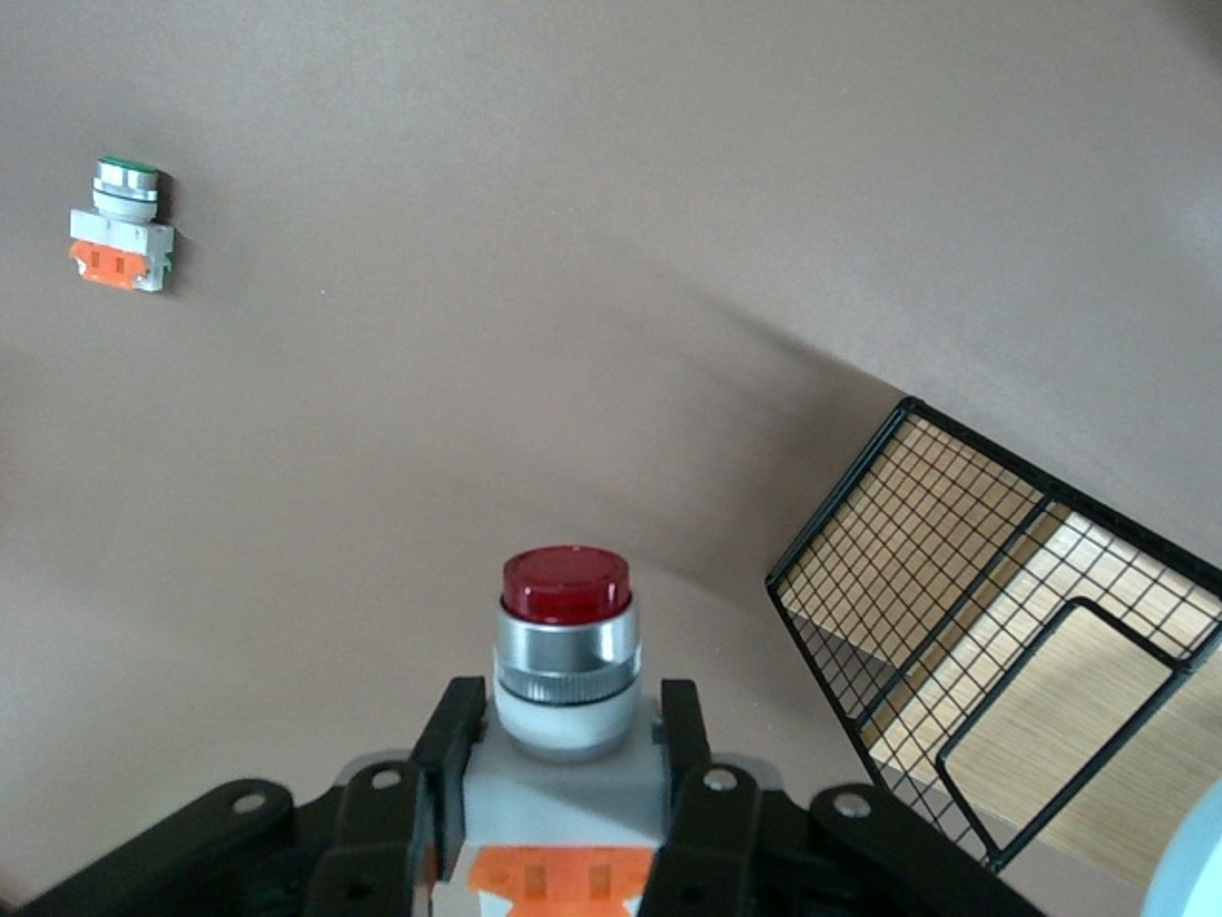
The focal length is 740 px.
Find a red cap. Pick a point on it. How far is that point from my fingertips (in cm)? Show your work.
Where the fingertips would meet: at (570, 746), depth ≈ 16.4 cm
Red cap: at (566, 583), depth ≈ 13.3 cm
Ahead = object depth - fingertip depth = 13.3 - 16.4 = -3.1 cm
Right of the fingertips ≈ 0.1 cm
Down from the fingertips ≈ -4.1 cm
Straight-line distance = √(ahead² + right² + down²) = √((-3.1)² + 0.1² + (-4.1)²) = 5.1 cm
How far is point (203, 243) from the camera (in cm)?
40.8
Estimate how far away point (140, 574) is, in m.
0.47
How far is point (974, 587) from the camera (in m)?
0.35
